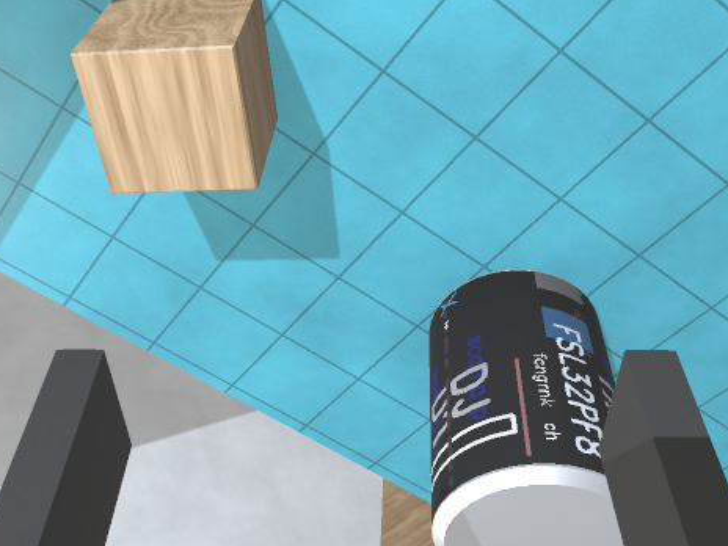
| depth order the can at (521, 436) vs the spot at (625, 308) - farther | spot at (625, 308) |
| the spot at (154, 68) depth from viewpoint (centimeters) | 25.2 |
| camera proximity the cube at (179, 90) vs the spot at (243, 203) | cube at (179, 90) |
| estimated depth of the spot at (672, 248) (centimeters) | 34.8 |
| camera-to-spot at (8, 458) distance (centimeters) | 63.8 |
